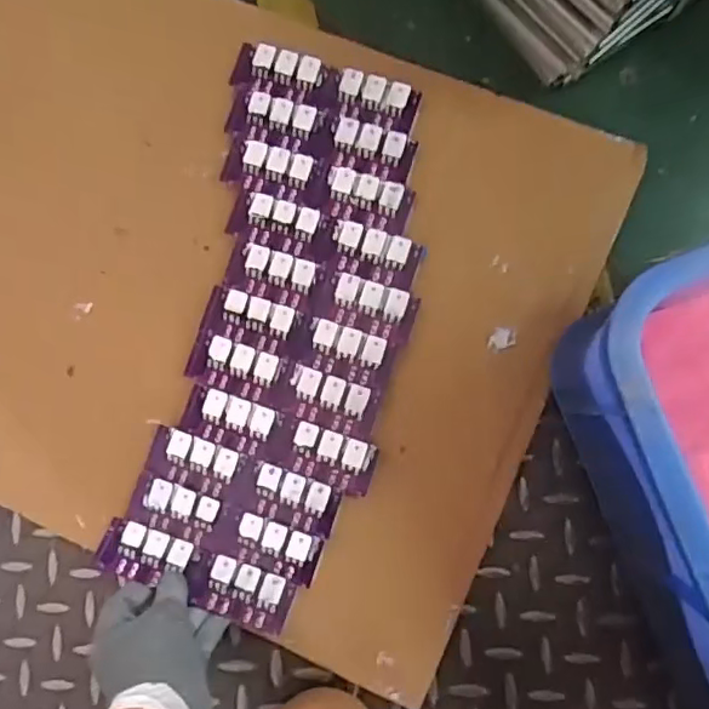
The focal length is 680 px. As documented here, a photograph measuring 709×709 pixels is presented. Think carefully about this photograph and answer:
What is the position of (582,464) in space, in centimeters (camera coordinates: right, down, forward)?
(17.6, 8.5, 52.6)

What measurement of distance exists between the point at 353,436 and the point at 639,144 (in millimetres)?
323

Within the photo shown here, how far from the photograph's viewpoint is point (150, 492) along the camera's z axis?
0.541 metres

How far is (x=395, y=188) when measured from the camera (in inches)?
21.19

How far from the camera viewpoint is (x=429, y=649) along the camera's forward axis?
1.717 feet

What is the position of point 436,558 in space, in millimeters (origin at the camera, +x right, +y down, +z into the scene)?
(64, 158, 530)

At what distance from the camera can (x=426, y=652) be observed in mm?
523

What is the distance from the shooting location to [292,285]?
1.780 feet

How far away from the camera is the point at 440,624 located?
1.720 ft

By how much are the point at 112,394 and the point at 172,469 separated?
8.5cm

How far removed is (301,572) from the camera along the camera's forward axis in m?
0.525

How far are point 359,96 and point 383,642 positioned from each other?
0.433 m

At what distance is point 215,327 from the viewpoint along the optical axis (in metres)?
0.546

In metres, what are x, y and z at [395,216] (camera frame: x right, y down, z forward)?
(0.033, -0.110, 0.538)

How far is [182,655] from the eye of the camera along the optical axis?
47.2 cm

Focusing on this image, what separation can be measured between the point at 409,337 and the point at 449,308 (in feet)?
0.130

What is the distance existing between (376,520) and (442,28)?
0.413 m

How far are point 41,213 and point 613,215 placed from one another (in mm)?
467
